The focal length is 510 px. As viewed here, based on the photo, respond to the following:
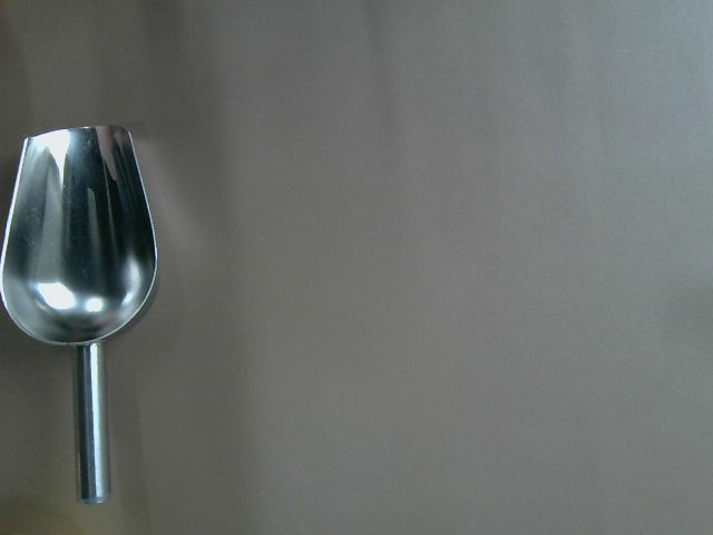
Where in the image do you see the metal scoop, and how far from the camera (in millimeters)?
(77,235), 340 millimeters

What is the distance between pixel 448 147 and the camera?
362 mm

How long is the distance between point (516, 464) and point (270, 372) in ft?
0.614

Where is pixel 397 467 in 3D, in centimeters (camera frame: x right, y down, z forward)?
(2.8, 14.3, 36.5)

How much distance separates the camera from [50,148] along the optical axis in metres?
0.340

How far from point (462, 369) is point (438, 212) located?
0.369 feet

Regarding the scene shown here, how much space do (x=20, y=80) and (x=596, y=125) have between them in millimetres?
402

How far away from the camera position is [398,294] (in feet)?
1.191

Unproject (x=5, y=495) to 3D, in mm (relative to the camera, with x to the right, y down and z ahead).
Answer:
(-247, 161, 358)

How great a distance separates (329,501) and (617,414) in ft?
0.706

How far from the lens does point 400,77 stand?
36.0 cm

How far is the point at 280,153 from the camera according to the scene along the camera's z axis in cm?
35.9

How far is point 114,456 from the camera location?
36.0cm

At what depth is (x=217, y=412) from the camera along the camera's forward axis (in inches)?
14.24

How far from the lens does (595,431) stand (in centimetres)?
36.9
